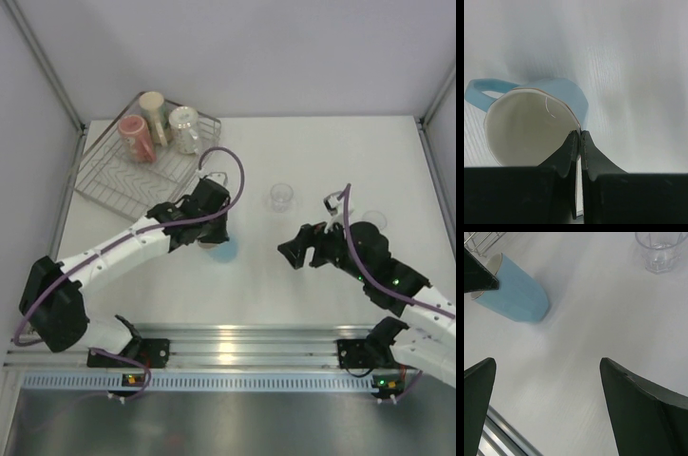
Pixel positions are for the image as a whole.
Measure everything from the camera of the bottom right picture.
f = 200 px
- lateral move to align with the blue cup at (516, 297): Left 49 millimetres
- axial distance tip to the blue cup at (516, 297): 154 millimetres
